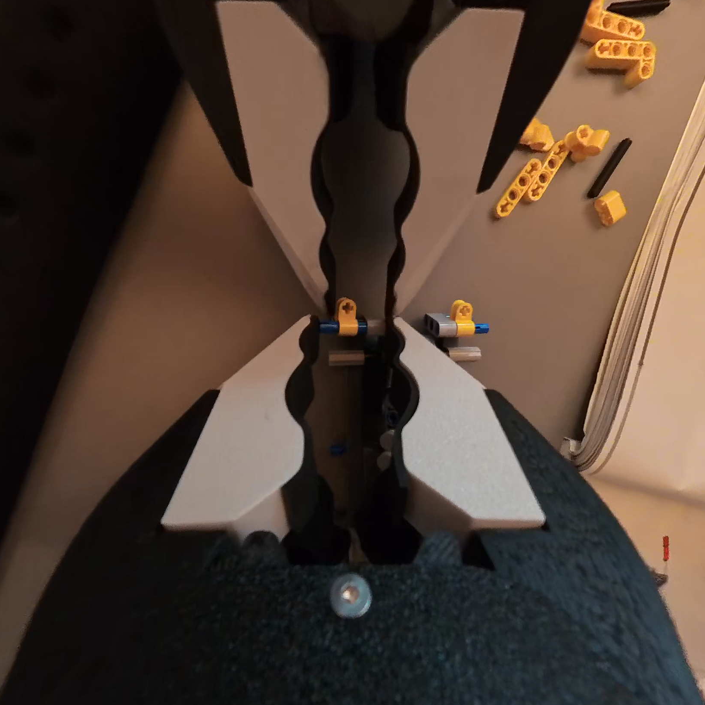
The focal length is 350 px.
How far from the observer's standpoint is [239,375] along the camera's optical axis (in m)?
0.100

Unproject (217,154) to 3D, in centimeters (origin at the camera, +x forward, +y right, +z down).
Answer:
(15.2, -5.8, -8.5)

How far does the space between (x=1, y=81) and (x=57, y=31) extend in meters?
0.025

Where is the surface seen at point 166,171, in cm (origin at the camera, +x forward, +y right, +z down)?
(15.0, -7.9, -7.7)

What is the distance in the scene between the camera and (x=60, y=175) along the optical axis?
13.0cm

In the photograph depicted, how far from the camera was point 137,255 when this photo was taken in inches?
6.05

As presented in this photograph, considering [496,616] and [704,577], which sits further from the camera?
[704,577]

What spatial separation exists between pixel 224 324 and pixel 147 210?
57 mm

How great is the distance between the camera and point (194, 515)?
0.064m

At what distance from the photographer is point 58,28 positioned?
0.399 feet

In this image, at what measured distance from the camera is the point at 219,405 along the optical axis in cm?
9.0

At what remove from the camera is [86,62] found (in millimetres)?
125

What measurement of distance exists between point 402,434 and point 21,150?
0.538ft

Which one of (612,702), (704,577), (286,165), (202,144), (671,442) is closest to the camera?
(612,702)

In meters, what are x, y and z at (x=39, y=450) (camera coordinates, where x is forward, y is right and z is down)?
(0.159, -0.142, 0.045)

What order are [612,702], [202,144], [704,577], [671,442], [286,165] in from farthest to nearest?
1. [704,577]
2. [671,442]
3. [202,144]
4. [286,165]
5. [612,702]

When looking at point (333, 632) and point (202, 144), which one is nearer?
point (333, 632)

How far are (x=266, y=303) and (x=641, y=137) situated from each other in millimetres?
208

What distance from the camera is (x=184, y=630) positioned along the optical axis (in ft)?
0.151

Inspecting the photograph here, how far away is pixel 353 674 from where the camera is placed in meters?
0.042

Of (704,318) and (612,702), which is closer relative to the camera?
(612,702)

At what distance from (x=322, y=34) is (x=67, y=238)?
118 millimetres

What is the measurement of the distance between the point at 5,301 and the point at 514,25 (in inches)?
7.25
